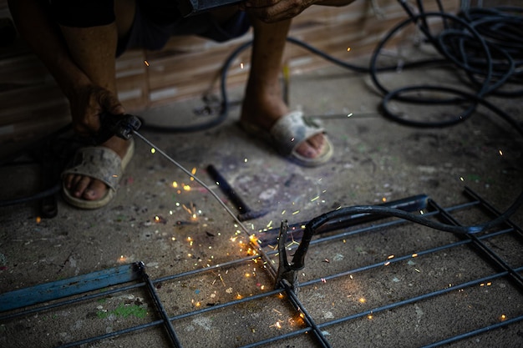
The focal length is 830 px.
From the viewpoint of this photo, the worn sandal sole at <292, 133> is 2.12 meters away.
Pixel <122, 123> lies at roughly 1.82 meters from the camera.
Taking depth into account, the worn sandal sole at <292, 133> and pixel <76, 219> are 0.58 meters apart.
